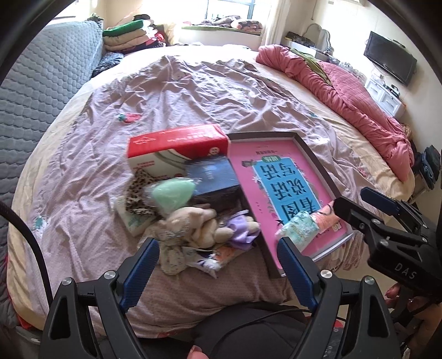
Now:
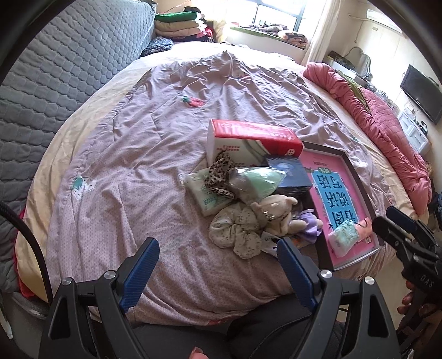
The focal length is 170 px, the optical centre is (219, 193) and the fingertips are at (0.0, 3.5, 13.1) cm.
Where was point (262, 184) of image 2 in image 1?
[164, 200]
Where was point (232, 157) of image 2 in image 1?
[151, 172]
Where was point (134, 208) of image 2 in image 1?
[78, 239]
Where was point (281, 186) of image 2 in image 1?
[198, 194]
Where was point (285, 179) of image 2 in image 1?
[201, 185]
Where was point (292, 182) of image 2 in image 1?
[213, 186]
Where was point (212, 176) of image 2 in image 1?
[128, 198]
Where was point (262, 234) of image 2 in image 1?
[183, 249]
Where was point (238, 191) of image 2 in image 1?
[155, 208]
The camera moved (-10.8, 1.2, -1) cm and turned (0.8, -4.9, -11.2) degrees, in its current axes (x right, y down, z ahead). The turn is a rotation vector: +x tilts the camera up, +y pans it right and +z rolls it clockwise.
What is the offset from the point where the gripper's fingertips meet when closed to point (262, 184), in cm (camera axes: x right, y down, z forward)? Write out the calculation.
Match in image 1: (164, 200)
Lens distortion: small
Corrected for the turn = (164, 200) rotated by (-0.8, 4.9, 11.2) degrees = (179, 193)
Parallax in x = 179 − 262 = -83 px
Pixels from centre = 179 − 219 = -40 px
Depth = (focal length × move right − pixels from centre × move ahead) ÷ parallax = (170 × (-10.8) − (-40) × (-1)) ÷ (-83) = (-1836 − 40) ÷ (-83) = -1876 ÷ (-83) = 22.6 cm
Right of the camera ≈ 5.9 cm
Down from the camera ≈ -1.2 cm
Offset = (right, down, depth) − fingertips = (5.9, -1.2, 22.6) − (0.0, 3.5, 13.1) = (5.9, -4.7, 9.5) cm
Between the fingers? no
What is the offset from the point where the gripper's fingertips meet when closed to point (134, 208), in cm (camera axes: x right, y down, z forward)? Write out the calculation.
Match in image 1: (78, 239)
Lens distortion: too large to triangulate
Estimated depth ≈ 25.1 cm
Right of the camera ≈ -13.8 cm
Down from the camera ≈ 2.6 cm
Offset = (right, down, depth) − fingertips = (-13.8, 2.6, 25.1) − (0.0, 3.5, 13.1) = (-13.8, -0.9, 12.0) cm
Between the fingers? no
